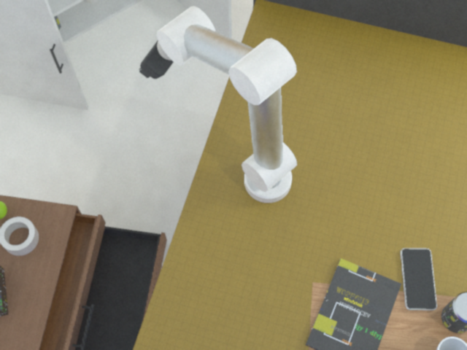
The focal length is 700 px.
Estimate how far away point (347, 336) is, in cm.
165.4
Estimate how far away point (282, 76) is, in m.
1.391
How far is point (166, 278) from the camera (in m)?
1.729
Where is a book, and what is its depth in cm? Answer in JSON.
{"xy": [354, 310], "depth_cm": 168.0}
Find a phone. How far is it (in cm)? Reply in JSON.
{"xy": [418, 279], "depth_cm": 171.4}
